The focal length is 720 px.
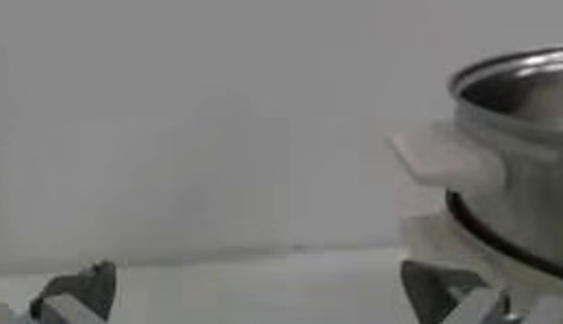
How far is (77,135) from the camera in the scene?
0.71 meters

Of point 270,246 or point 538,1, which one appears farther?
point 270,246

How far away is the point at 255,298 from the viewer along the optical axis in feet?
2.20

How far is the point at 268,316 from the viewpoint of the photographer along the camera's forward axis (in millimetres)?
639

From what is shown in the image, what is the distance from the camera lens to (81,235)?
2.446 ft

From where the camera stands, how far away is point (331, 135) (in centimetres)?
72.7

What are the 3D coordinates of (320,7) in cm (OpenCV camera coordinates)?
(3.7, -15.0, 68.8)

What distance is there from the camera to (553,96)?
520 millimetres

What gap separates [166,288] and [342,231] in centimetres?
19.2

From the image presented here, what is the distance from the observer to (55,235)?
29.29 inches

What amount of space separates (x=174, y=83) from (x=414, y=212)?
27.8 cm

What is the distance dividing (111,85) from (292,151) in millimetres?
193

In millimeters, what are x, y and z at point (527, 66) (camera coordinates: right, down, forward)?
(172, -68, 514)

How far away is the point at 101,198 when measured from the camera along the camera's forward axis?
2.411ft

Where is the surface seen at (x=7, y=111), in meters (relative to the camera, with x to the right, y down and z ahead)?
(-0.278, -0.050, 0.702)

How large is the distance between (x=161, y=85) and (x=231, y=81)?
0.07m

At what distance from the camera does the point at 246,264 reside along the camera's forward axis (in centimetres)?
73.5

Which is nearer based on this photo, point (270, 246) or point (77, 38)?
point (77, 38)

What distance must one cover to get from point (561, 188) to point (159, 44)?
1.461ft

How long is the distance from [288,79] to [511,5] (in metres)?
0.23
